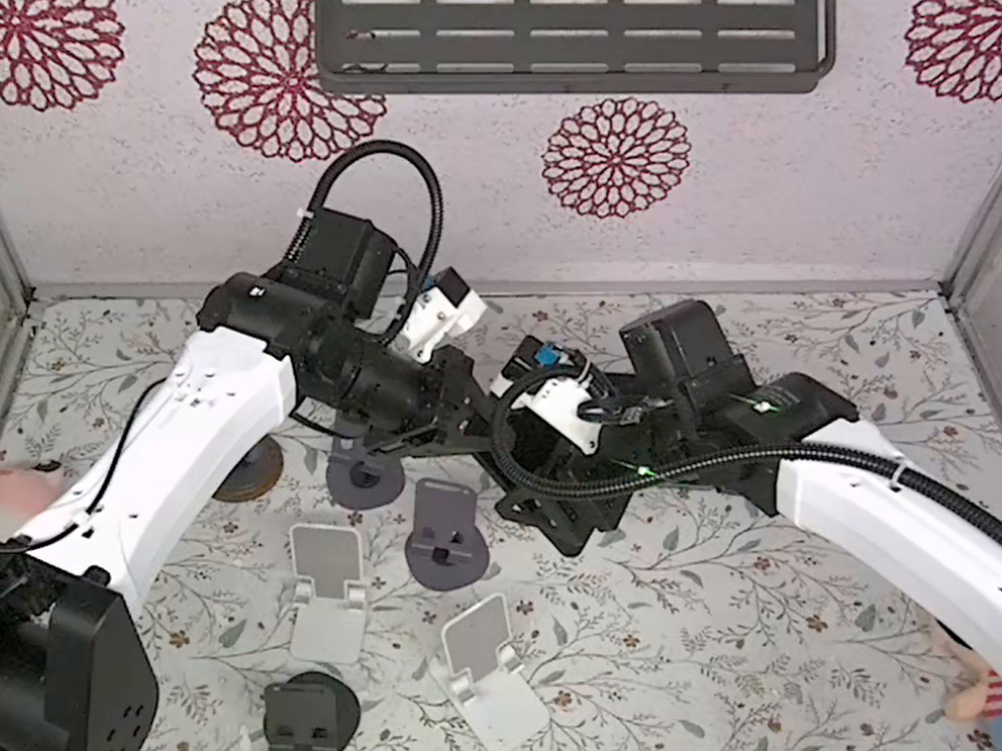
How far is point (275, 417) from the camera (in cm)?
60.4
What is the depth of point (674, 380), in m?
0.678
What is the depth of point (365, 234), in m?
0.688
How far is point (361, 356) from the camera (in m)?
0.701
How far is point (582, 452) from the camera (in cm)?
73.5
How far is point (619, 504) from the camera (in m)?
0.748
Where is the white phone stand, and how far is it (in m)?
(491, 681), 0.899 m
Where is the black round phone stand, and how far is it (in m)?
(313, 722), 0.846 m
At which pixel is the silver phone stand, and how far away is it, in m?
(327, 563), 0.914 m
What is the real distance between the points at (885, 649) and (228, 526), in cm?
65.2
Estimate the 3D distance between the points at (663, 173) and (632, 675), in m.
0.576
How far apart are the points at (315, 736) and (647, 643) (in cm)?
32.0
